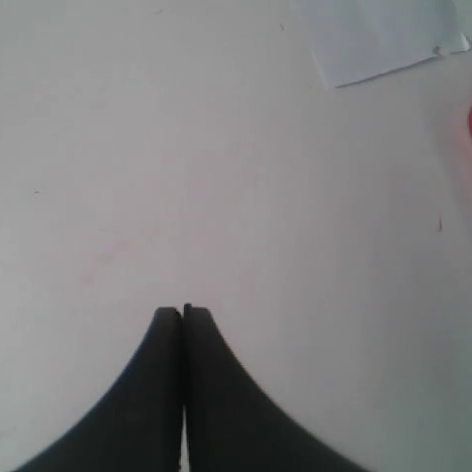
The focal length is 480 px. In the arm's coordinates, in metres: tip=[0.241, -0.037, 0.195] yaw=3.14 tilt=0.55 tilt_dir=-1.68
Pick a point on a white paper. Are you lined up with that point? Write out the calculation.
White paper: pixel (363, 38)
Where the gripper would land: (158, 319)
Error right in the image ≈ 0.145 m
Error up in the image ≈ 0.195 m
Image right, in the arm's axes = (cos(yaw), sin(yaw)) = (cos(3.14), sin(3.14)) = (-1.000, 0.002)
Image up, in the arm's axes = (-sin(yaw), cos(yaw)) = (-0.002, -1.000)
Move = error right × image right + error up × image up = 0.145 × (-1.000, 0.002) + 0.195 × (-0.002, -1.000) = (-0.145, -0.195) m
Target = tip + move = (0.241, -0.037) + (-0.145, -0.195) = (0.096, -0.232) m
Distance to move = √((-0.145)² + (-0.195)²) = 0.243 m
Lined up (within 0.02 m)? 0.243 ≥ 0.02, so no
